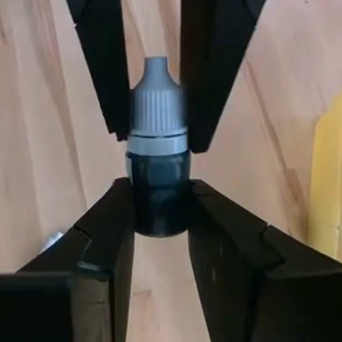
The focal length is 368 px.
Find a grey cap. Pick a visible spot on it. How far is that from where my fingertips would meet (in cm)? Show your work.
Where the fingertips would meet: pixel (166, 197), depth ≈ 10.9 cm
Grey cap: pixel (155, 105), depth ≈ 9.5 cm
Forward = object depth - fingertip depth = 9.5 - 10.9 = -1.4 cm
Right of the fingertips ≈ -0.4 cm
Down from the fingertips ≈ -2.6 cm
Straight-line distance = √(forward² + right² + down²) = √((-1.4)² + (-0.4)² + (-2.6)²) = 3.0 cm
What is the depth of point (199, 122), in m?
0.093
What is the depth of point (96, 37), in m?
0.083
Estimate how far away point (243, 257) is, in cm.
6.8
